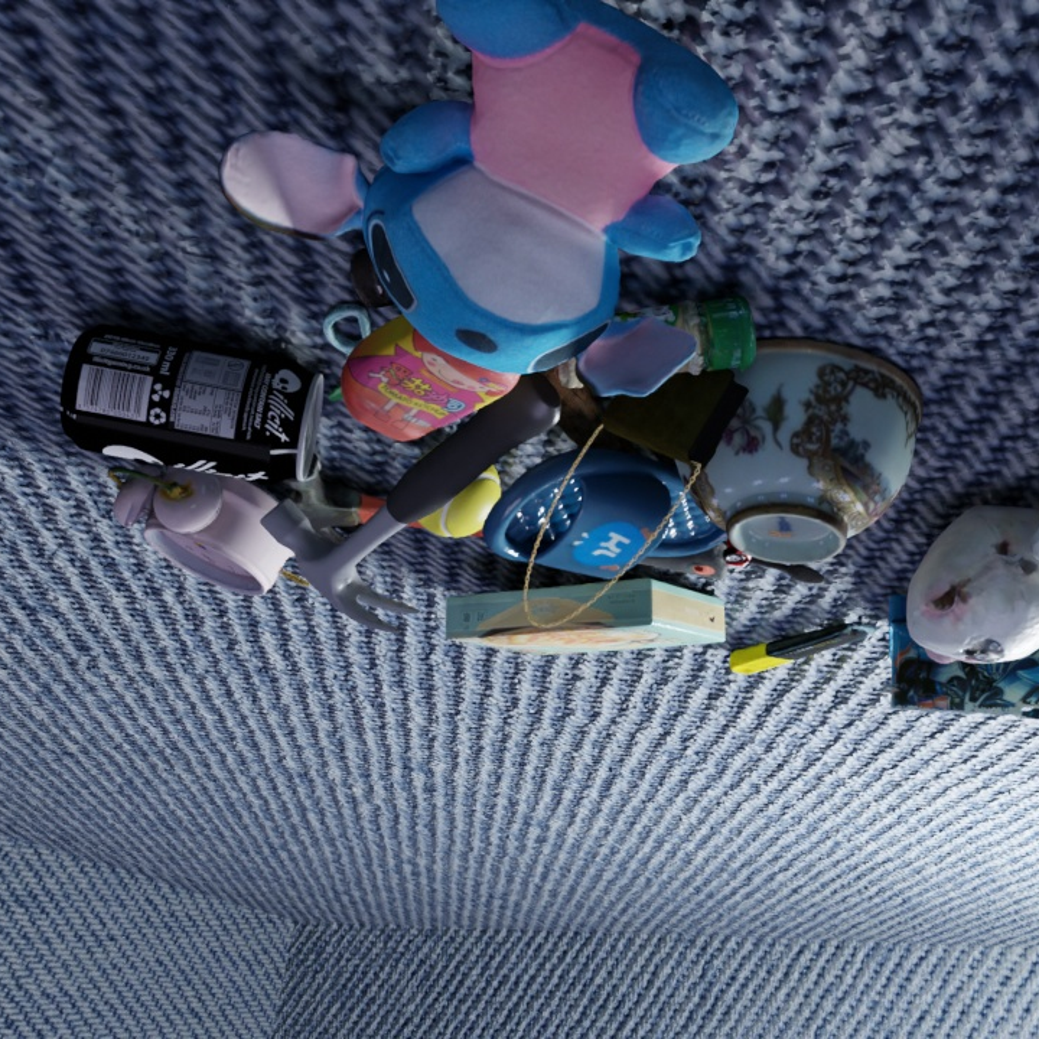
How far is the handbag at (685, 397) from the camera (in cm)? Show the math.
Opposite edges: (688, 374), (543, 628)
Actual size across the line of sight ~ 16.9 cm
Size in the image = sqrt((688 - 543)**2 + (628 - 374)**2) = 292 px
Focal length ~ 1320 px
Distance from the camera = focal length * actual size / size in the image = 1320 * 16.9 / 292 = 76.4 cm
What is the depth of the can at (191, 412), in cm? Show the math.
Opposite edges: (62, 382), (319, 427)
Actual size across the line of sight ~ 16.5 cm
Size in the image = sqrt((319 - 62)**2 + (427 - 382)**2) = 261 px
Distance from the camera = focal length * actual size / size in the image = 1320 * 16.5 / 261 = 83.4 cm
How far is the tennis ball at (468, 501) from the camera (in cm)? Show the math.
Opposite edges: (416, 525), (495, 465)
Actual size across the line of sight ~ 7.0 cm
Size in the image = sqrt((495 - 416)**2 + (525 - 465)**2) = 99 px
Distance from the camera = focal length * actual size / size in the image = 1320 * 7.0 / 99 = 93.3 cm
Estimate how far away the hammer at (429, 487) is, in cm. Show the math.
Opposite edges: (278, 542), (559, 397)
Actual size across the line of sight ~ 20.7 cm
Size in the image = sqrt((559 - 278)**2 + (542 - 397)**2) = 316 px
Distance from the camera = focal length * actual size / size in the image = 1320 * 20.7 / 316 = 86.5 cm
